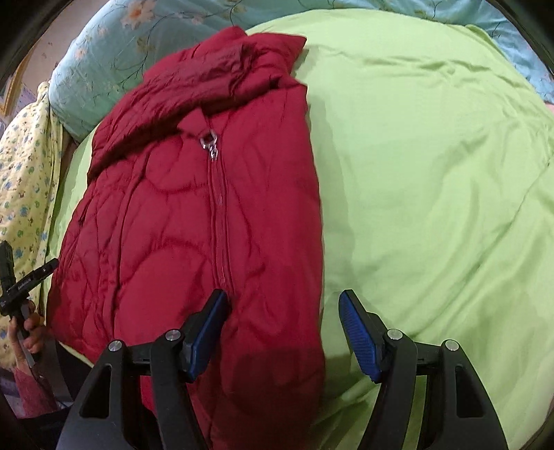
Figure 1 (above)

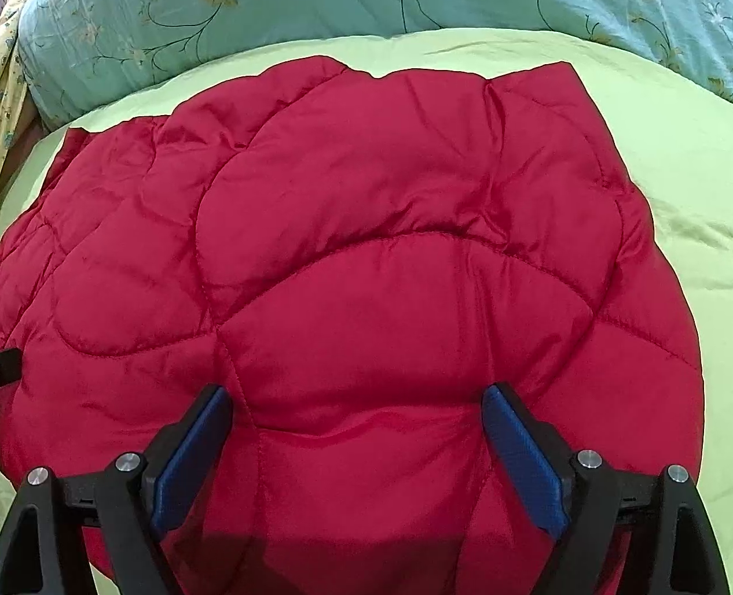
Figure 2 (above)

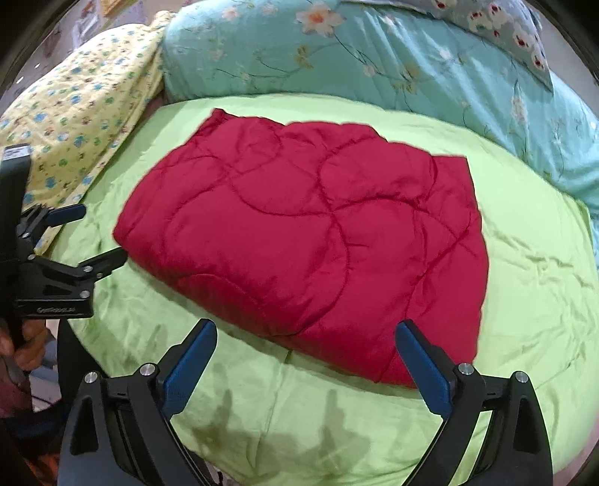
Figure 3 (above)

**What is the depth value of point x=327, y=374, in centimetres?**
21.8 centimeters.

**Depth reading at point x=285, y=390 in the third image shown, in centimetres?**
21.3 centimeters.

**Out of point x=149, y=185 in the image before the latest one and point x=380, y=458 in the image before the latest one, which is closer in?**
Point x=380, y=458 in the image before the latest one.

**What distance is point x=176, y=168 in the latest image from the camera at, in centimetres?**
28.3 centimeters.

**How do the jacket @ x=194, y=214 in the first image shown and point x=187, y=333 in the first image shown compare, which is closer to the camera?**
Point x=187, y=333 in the first image shown.

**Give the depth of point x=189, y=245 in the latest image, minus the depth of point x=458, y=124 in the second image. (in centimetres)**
8.1 centimeters.

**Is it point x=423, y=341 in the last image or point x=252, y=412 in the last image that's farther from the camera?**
Point x=252, y=412 in the last image.

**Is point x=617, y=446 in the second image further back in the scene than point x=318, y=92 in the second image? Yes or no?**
No.

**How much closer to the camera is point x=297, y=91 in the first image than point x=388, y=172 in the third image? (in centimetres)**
5.4 centimeters.

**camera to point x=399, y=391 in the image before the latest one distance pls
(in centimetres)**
10.3 centimeters.

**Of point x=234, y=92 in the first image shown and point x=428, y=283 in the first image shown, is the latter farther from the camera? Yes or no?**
No.

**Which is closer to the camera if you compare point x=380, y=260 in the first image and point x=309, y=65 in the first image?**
Point x=380, y=260 in the first image.

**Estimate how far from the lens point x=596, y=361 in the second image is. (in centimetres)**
9.8 centimeters.

